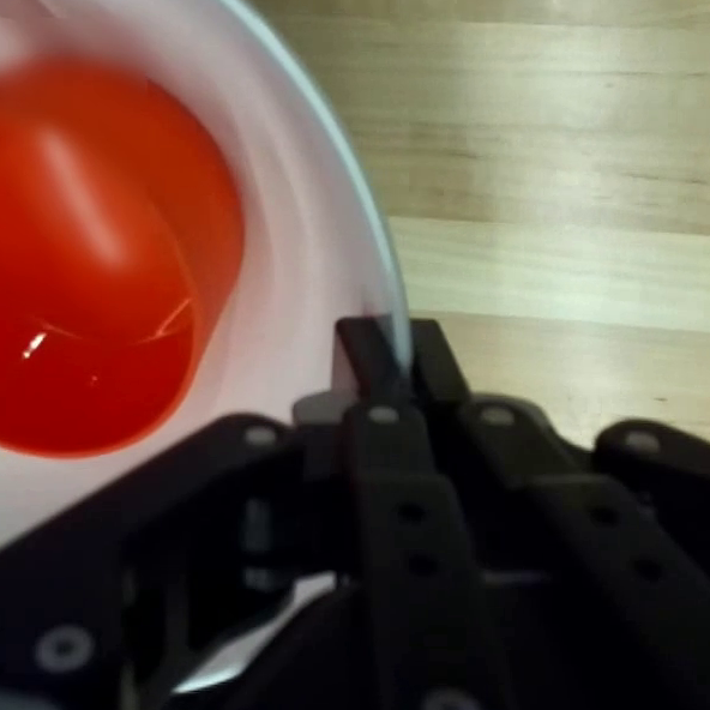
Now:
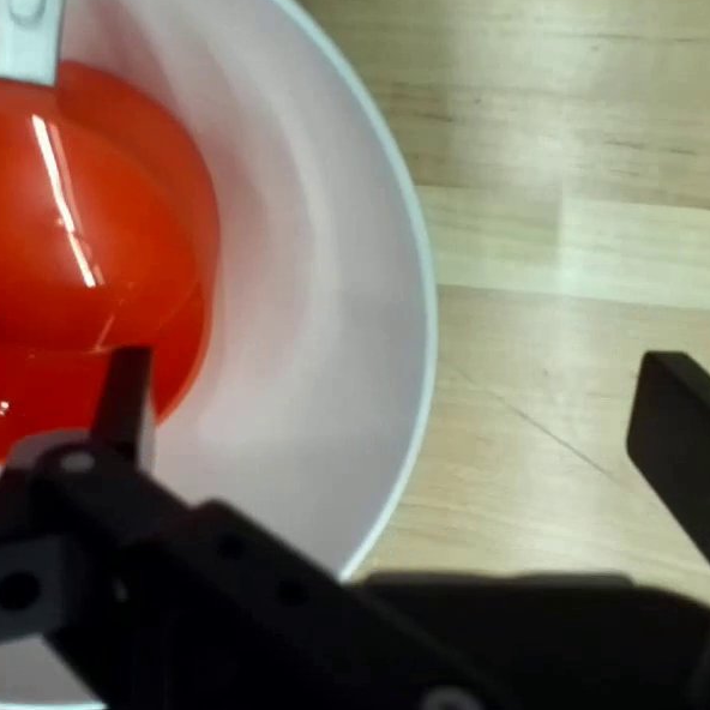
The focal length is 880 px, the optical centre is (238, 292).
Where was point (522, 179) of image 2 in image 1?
[542, 211]
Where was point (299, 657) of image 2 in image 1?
on the gripper
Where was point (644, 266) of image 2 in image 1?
[663, 292]
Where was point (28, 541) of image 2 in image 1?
on the gripper
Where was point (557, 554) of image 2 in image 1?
hidden
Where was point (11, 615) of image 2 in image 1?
on the gripper
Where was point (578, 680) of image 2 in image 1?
on the gripper
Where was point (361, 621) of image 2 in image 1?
on the gripper
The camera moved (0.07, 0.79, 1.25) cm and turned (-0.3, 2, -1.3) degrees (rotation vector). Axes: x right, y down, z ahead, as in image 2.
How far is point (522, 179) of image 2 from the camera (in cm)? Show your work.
In image 1: (542, 211)
Lens distortion: small
Without the rotation = (542, 211) rotated by (0.3, -2, 1.3) degrees = (510, 214)
Disparity in y = 214 - 179 = 35 px
Pixels from centre = 214 - 292 = -78 px
Depth = (focal length * move down - pixels from centre * move ahead) / disparity = (880 * 0.79 - (-78) * 1.25) / 35 = (695.2 - (-97.5)) / 35 = 792.7 / 35 = 22.6 cm
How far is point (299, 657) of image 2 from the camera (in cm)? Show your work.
In image 1: it moves with the camera, so can't triangulate
Depth ~ 7.6 cm
